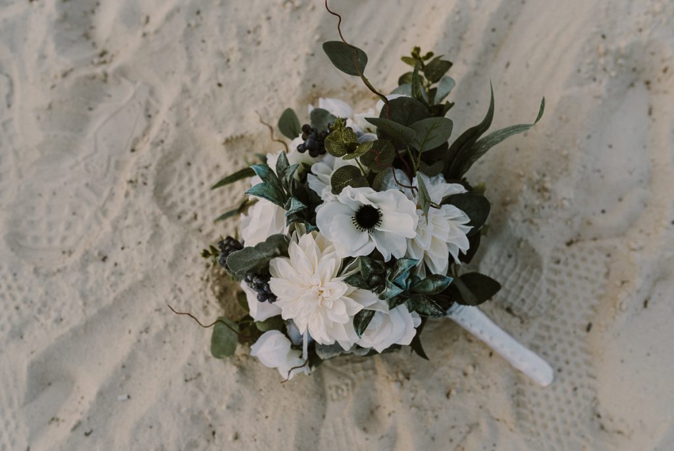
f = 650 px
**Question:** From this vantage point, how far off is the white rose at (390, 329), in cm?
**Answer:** 58.7 centimetres

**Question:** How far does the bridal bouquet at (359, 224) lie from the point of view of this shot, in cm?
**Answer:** 55.4 centimetres

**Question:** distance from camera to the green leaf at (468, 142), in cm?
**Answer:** 66.4 centimetres

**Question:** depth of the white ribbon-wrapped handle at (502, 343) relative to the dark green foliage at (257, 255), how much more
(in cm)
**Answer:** 19.3 centimetres

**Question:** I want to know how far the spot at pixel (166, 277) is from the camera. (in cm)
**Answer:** 83.2 centimetres

